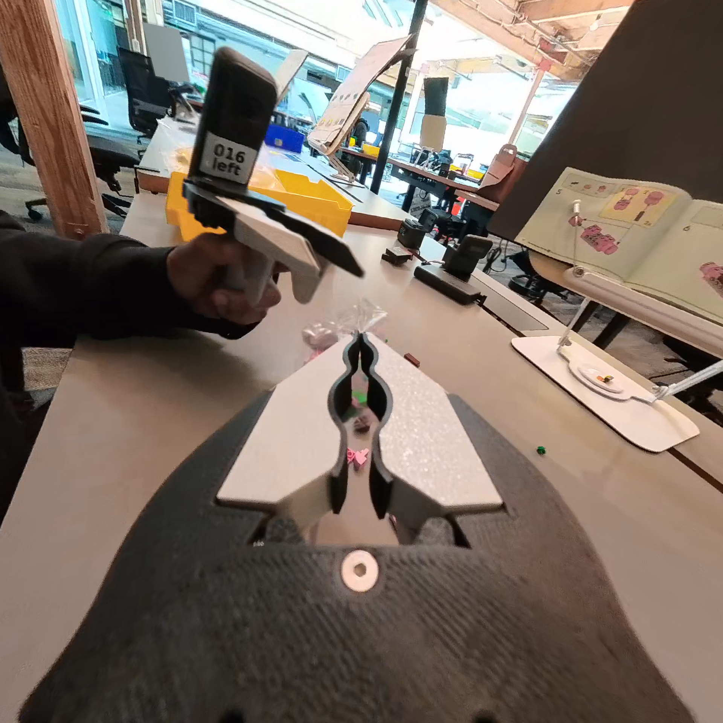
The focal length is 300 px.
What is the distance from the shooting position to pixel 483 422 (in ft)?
0.277

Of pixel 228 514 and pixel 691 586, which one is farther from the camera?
pixel 691 586

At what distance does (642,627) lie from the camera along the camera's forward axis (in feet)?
0.648

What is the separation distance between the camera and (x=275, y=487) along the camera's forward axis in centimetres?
6.7

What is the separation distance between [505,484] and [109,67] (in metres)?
6.842

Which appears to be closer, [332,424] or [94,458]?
[332,424]

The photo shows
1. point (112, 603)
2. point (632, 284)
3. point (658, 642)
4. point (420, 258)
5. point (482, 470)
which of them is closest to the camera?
point (112, 603)

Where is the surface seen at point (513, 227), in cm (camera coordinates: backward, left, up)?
(-40.5, -20.3, 17.9)

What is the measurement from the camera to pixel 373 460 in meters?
0.074

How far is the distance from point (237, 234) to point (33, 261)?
8.38 inches

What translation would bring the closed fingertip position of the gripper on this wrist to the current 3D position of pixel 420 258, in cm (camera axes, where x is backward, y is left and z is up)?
(-59.4, -14.6, 23.8)

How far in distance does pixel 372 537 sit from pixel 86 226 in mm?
2081

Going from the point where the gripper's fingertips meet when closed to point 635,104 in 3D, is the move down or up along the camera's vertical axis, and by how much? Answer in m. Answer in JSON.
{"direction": "up", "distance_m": 0.275}

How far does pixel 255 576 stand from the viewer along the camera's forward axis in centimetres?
4.9

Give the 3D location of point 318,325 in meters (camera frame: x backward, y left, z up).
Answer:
(-0.376, 0.054, 0.045)

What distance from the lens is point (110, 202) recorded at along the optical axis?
1992 millimetres

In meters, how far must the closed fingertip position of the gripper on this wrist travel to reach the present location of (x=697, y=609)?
0.312

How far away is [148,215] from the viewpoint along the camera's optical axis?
1.781ft

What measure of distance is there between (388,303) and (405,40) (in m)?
1.147

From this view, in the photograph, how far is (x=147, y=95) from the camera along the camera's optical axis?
10.508ft

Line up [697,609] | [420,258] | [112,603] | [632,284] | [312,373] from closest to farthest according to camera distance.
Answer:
1. [112,603]
2. [312,373]
3. [697,609]
4. [632,284]
5. [420,258]

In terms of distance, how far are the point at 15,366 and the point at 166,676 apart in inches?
14.90

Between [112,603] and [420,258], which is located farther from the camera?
[420,258]

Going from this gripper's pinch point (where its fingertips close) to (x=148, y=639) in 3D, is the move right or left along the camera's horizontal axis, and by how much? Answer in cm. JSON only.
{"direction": "left", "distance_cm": 3.0}

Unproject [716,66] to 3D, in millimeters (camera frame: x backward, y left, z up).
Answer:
(-306, -358, 298)

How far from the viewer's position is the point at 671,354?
9.199 feet

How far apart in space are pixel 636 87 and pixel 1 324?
679mm
